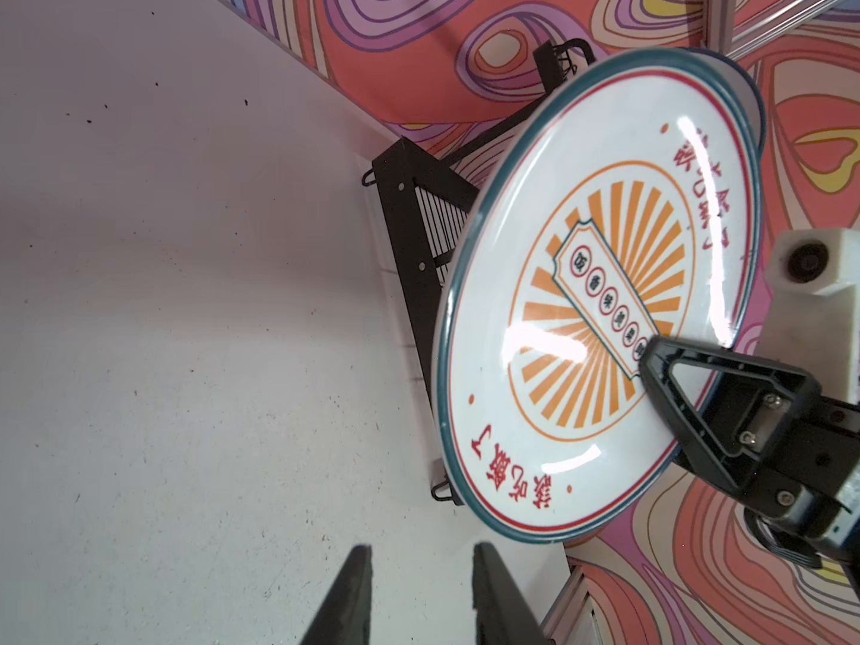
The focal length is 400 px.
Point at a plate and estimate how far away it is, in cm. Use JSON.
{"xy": [607, 250], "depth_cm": 14.8}
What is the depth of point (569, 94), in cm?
10.9
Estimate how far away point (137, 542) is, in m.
0.221
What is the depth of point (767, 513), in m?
0.187
